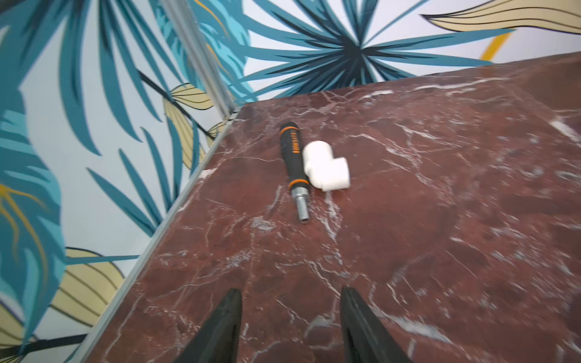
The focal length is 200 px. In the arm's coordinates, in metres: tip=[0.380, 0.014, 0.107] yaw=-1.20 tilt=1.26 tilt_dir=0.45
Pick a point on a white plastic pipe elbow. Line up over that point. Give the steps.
White plastic pipe elbow: pixel (327, 169)
Spot straight below the gripper: (315, 336)
Error right in the picture ≈ 0.030 m
Error up in the picture ≈ 0.140 m
Picture right, in the arm's axes = (cos(yaw), sin(yaw)) = (cos(-1.20), sin(-1.20)) = (0.362, -0.932)
Picture up, in the arm's axes = (-sin(yaw), cos(yaw)) = (0.932, 0.362)
Move = error right × picture right + error up × picture up = 0.030 × (0.362, -0.932) + 0.140 × (0.932, 0.362) = (0.141, 0.023) m
New position = tip + move = (0.380, 0.014) + (0.141, 0.023) = (0.521, 0.037) m
Length of the move = √(0.141² + 0.023²) = 0.143 m
Lined up before the move (within 0.02 m)? 0.143 ≥ 0.02, so no
